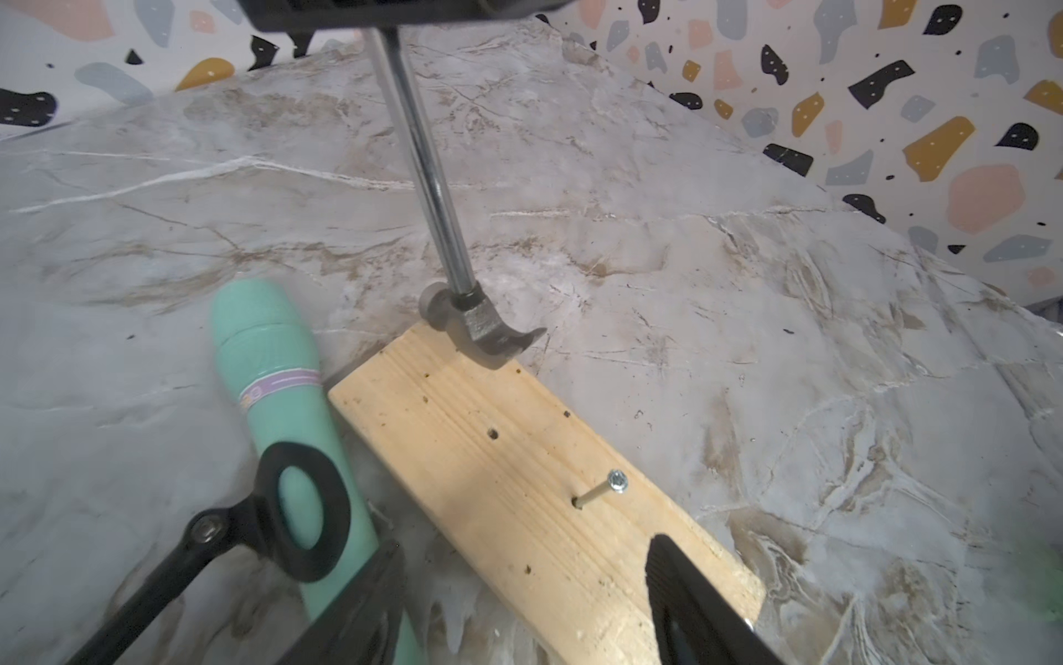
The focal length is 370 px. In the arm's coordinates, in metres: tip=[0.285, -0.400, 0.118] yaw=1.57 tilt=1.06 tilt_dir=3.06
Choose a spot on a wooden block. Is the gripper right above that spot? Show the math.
Wooden block: pixel (517, 460)
Spot straight below the gripper: (503, 576)
Offset right in the picture ≈ 0.006 m
Offset up in the picture ≈ 0.043 m
Picture right, in the arm's axes = (cos(yaw), sin(yaw)) = (cos(1.57), sin(1.57)) = (0.001, 1.000)
Picture up, in the arm's axes = (-sin(yaw), cos(yaw)) = (-1.000, 0.001)
Move = offset right · picture right + offset up · picture up = 0.006 · (0.001, 1.000) + 0.043 · (-1.000, 0.001) = (-0.043, 0.006) m
Target = tip + move = (0.285, -0.400) + (-0.043, 0.006) = (0.242, -0.394) m
Length of the move = √((-0.043)² + 0.006²) = 0.043 m
Lined up (within 0.02 m)? 0.043 ≥ 0.02, so no
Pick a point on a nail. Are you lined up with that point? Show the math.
Nail: pixel (601, 494)
Spot straight below the gripper: (503, 576)
Offset right in the picture ≈ 0.040 m
Offset up in the picture ≈ 0.027 m
Picture right, in the arm's axes = (cos(yaw), sin(yaw)) = (cos(1.57), sin(1.57)) = (0.001, 1.000)
Picture up, in the arm's axes = (-sin(yaw), cos(yaw)) = (-1.000, 0.001)
Move = offset right · picture right + offset up · picture up = 0.040 · (0.001, 1.000) + 0.027 · (-1.000, 0.001) = (-0.027, 0.040) m
Target = tip + move = (0.285, -0.400) + (-0.027, 0.040) = (0.258, -0.360) m
Length of the move = √((-0.027)² + 0.040²) = 0.048 m
Lined up (within 0.02 m)? 0.048 ≥ 0.02, so no
